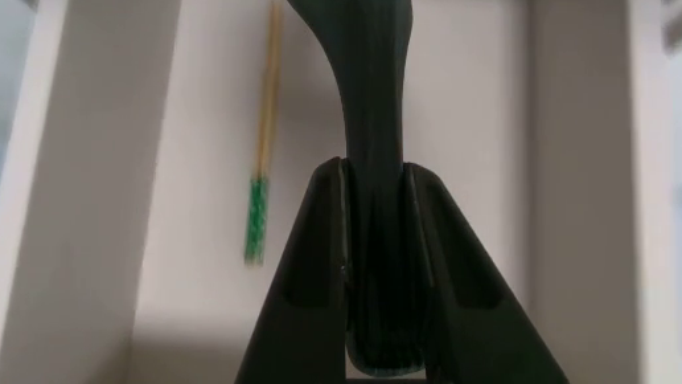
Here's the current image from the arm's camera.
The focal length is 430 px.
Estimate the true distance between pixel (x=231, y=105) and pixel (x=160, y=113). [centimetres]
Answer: 6.0cm
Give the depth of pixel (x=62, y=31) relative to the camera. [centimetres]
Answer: 24.9cm
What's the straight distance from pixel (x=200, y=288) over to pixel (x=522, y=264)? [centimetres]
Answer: 26.7cm
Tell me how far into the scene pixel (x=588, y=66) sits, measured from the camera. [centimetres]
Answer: 26.9cm
